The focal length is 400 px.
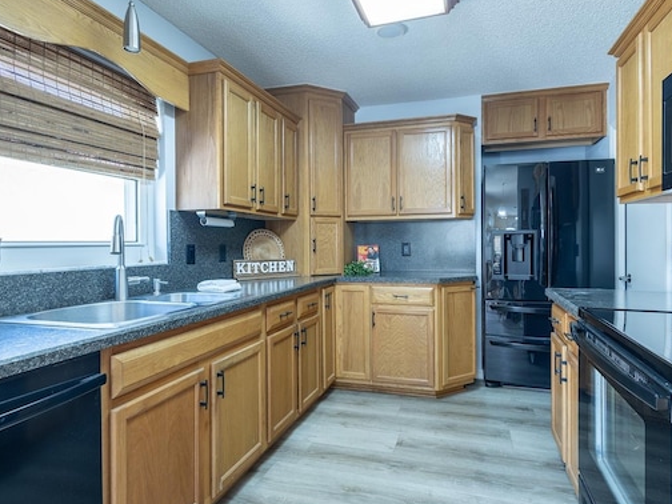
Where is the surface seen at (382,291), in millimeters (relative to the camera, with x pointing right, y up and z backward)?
(354, -294, -2973)

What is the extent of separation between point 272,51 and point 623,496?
281 centimetres

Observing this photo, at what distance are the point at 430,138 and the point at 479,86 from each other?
58 centimetres

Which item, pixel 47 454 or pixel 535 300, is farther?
pixel 535 300

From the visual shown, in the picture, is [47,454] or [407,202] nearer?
[47,454]

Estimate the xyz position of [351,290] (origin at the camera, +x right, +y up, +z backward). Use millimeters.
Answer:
(127, -290, -3057)

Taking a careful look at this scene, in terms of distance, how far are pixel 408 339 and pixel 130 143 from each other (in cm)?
217

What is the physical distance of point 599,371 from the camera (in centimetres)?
117

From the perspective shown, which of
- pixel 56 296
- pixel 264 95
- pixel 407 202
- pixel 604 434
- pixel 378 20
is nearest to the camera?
pixel 604 434

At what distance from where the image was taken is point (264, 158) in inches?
107

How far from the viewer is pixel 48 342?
1.11 m

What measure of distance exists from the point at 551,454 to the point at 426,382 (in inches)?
38.1

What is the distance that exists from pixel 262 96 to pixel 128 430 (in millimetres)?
2097

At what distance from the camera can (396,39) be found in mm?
2430

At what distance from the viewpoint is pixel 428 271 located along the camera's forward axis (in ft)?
11.5

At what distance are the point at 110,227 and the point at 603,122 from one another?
139 inches

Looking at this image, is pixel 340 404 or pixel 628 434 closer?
pixel 628 434

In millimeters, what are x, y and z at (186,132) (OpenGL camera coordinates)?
(-850, 684, -2316)

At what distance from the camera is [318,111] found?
3253 mm

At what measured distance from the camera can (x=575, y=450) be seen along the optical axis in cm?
167

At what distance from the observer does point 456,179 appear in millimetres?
3102

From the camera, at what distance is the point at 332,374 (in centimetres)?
306

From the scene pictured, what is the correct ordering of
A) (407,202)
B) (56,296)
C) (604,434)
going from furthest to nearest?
(407,202)
(56,296)
(604,434)
